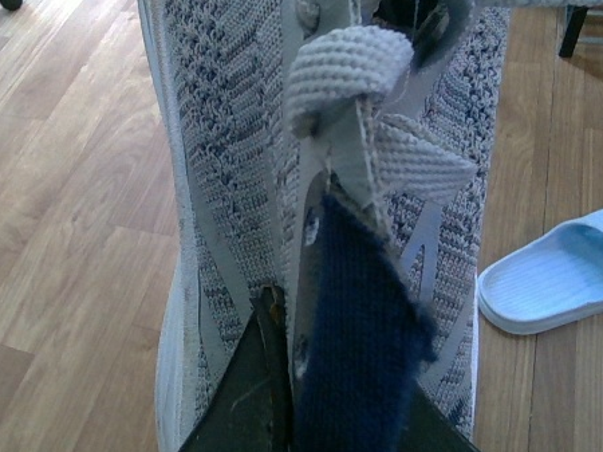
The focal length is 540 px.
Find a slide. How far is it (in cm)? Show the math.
Pixel: (576, 280)
Opposite edges: (567, 221), (595, 314)
Size in the image = √((595 - 567)² + (314 - 221)²) = 97 px
Real size ≈ 10.8 cm
Distance = focal length · real size / size in the image = 540 · 10.8 / 97 = 60.1 cm
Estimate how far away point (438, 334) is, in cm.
10.7
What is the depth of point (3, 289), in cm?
77.0
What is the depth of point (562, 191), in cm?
67.2
